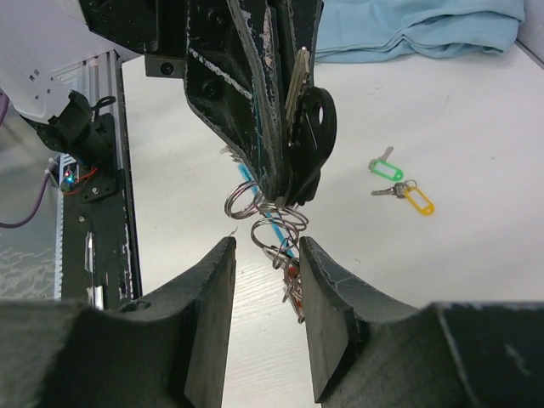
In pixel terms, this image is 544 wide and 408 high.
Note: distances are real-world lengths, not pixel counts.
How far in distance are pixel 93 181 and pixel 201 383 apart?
1.956ft

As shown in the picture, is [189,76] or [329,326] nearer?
[329,326]

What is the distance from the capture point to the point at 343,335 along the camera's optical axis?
0.06m

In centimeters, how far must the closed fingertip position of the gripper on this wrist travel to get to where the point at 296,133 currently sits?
5.7

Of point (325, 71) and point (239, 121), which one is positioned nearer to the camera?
point (239, 121)

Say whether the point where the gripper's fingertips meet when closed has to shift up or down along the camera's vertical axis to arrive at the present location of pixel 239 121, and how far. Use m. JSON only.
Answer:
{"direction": "up", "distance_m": 0.051}

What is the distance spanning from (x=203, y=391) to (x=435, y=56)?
2.127ft

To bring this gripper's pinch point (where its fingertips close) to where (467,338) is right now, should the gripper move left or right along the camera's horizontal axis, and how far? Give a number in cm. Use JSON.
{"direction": "right", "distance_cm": 2.1}

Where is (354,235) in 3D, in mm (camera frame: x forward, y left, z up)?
(462, -114, -43)

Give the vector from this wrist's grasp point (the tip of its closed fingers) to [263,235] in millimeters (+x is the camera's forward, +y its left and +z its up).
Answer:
(338, 10, -28)

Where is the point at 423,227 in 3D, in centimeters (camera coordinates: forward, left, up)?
(44.9, -20.6, -3.0)

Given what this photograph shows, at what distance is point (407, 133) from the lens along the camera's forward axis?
0.52 metres

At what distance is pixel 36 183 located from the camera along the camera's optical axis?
62.2 centimetres

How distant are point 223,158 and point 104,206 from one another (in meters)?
0.22

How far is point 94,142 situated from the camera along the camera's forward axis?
1.876ft

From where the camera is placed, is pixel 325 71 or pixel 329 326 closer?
pixel 329 326

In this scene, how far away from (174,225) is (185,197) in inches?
1.98

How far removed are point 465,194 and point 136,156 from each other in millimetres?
544

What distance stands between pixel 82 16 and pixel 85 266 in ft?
1.30

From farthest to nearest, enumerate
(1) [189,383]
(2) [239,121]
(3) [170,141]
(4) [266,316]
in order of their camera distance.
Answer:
(3) [170,141]
(4) [266,316]
(2) [239,121]
(1) [189,383]

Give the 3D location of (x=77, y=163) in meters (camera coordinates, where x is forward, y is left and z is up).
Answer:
(0.599, 0.353, 0.075)

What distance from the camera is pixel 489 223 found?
1.425ft

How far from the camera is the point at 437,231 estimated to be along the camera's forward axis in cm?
44.2

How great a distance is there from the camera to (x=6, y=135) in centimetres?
70.3

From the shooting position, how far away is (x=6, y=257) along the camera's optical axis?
55.5 centimetres

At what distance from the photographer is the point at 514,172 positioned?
45.8 cm

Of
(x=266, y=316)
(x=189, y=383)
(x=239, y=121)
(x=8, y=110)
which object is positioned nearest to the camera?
(x=189, y=383)
